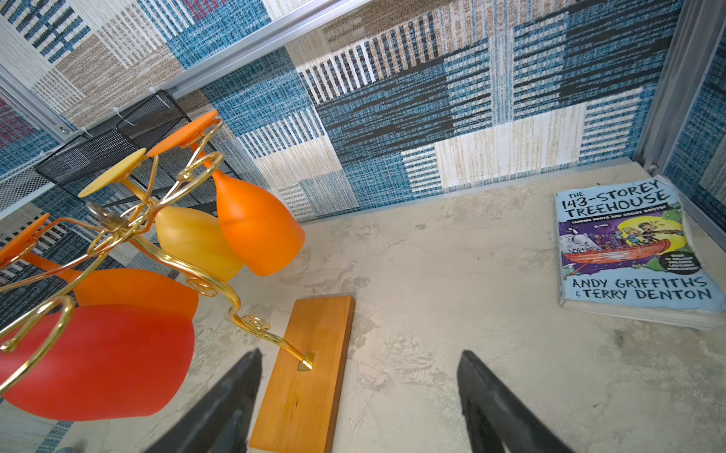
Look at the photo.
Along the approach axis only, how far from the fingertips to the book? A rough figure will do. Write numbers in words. nineteen centimetres
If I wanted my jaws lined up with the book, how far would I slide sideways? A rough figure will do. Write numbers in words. thirty-three centimetres to the right
